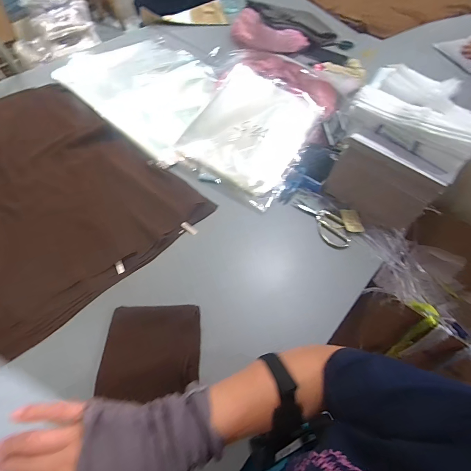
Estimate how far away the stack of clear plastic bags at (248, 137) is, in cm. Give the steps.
Edges: (305, 95), (238, 198)
Real size across the view ≈ 32.0 cm
Size in the image = sqrt((305 - 238)^2 + (198 - 95)^2) = 123 px
Focal length ≈ 300 px
Distance from the camera = focal length * real size / size in the image = 300 * 32.0 / 123 = 78.0 cm
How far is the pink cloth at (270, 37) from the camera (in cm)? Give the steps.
Edges: (235, 16), (304, 49)
Real size across the view ≈ 27.4 cm
Size in the image = sqrt((304 - 235)^2 + (49 - 16)^2) = 76 px
Distance from the camera = focal length * real size / size in the image = 300 * 27.4 / 76 = 108.2 cm
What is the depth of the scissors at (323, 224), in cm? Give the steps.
Edges: (303, 203), (342, 249)
Real size across the view ≈ 13.8 cm
Size in the image = sqrt((342 - 303)^2 + (249 - 203)^2) = 60 px
Distance from the camera = focal length * real size / size in the image = 300 * 13.8 / 60 = 69.0 cm
